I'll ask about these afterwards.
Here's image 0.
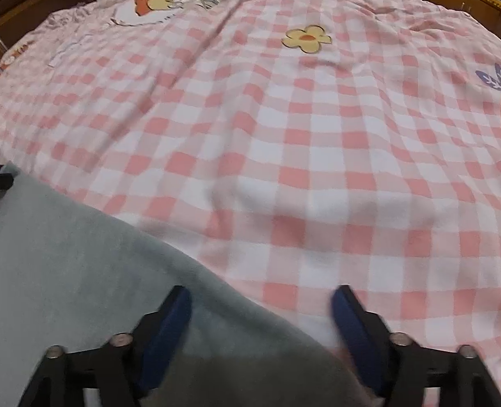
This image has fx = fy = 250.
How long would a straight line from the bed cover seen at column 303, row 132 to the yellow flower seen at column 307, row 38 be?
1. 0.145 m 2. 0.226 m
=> 1
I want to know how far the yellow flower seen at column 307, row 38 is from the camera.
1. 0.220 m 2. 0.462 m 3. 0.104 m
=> 1
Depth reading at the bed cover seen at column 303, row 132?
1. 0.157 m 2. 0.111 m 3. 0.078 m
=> 1
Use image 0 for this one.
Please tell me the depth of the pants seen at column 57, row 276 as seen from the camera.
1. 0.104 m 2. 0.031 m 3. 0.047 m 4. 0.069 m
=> 1
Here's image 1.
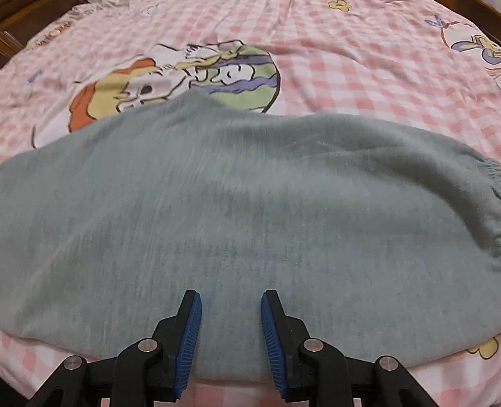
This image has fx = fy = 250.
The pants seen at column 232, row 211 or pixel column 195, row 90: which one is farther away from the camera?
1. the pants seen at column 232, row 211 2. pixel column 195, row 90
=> 2
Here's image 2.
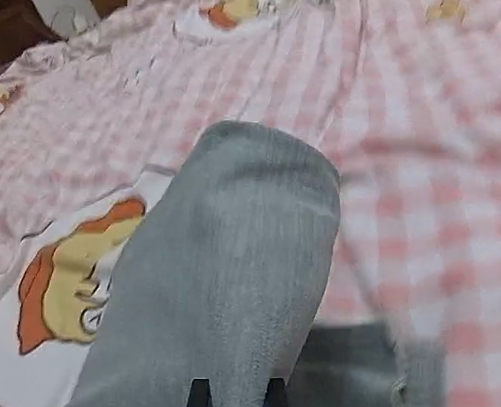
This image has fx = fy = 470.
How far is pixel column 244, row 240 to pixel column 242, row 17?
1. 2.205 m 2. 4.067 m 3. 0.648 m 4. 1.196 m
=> 3
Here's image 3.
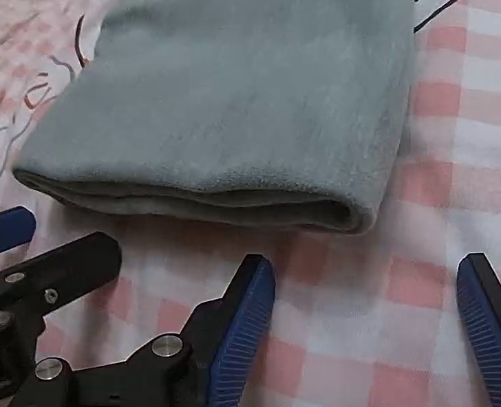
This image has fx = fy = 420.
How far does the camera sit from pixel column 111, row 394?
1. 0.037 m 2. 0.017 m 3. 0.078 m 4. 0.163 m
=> 3
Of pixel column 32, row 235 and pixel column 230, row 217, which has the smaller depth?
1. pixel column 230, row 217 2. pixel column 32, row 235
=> 1
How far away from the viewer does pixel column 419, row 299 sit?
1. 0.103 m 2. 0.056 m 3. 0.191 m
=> 1
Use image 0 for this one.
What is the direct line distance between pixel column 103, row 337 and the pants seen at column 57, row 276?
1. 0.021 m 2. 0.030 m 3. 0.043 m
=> 3
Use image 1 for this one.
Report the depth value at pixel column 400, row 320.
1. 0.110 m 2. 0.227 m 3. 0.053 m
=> 1
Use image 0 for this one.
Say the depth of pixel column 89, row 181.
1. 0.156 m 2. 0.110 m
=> 1
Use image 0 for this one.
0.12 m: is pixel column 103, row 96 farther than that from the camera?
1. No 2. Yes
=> 2
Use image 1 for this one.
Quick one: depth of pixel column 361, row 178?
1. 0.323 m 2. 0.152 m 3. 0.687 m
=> 2
